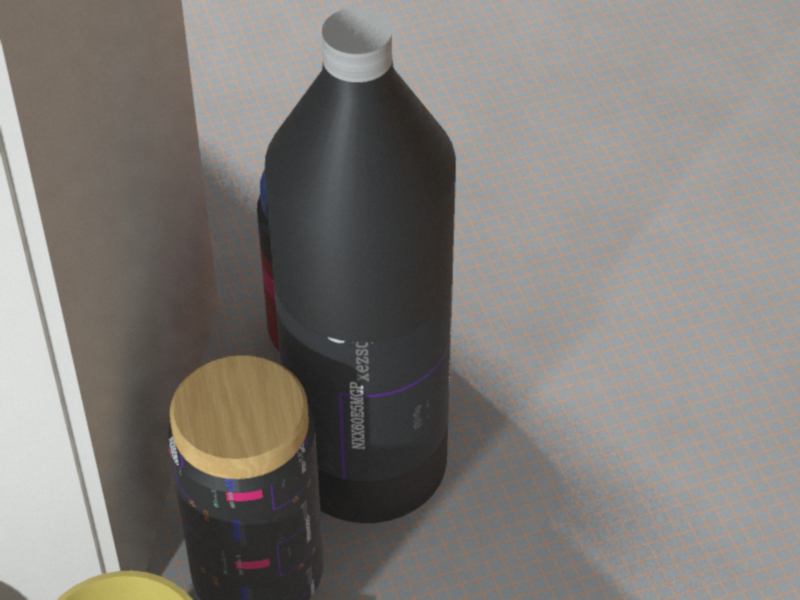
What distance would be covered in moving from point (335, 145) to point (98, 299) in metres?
0.13

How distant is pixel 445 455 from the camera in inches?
38.44

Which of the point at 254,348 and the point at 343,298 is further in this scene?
the point at 254,348

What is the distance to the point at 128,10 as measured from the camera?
31.22 inches

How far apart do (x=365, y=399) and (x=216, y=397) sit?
0.267 ft

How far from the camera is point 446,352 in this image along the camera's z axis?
2.961 feet

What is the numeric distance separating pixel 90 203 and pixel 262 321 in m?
0.30

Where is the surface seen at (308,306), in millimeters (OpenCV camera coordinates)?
(-43, 3, 842)

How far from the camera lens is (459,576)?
94.6 centimetres

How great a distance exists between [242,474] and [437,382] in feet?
0.42

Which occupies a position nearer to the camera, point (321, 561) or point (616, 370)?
point (321, 561)

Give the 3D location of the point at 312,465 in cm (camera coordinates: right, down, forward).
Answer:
(-4.2, 7.9, 85.8)

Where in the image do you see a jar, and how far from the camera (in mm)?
(247, 481), 831 mm

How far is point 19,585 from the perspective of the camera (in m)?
0.91

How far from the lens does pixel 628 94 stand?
118.8 centimetres

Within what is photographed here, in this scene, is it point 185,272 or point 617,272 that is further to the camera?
point 617,272

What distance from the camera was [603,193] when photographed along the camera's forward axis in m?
1.13

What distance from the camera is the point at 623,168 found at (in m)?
1.14
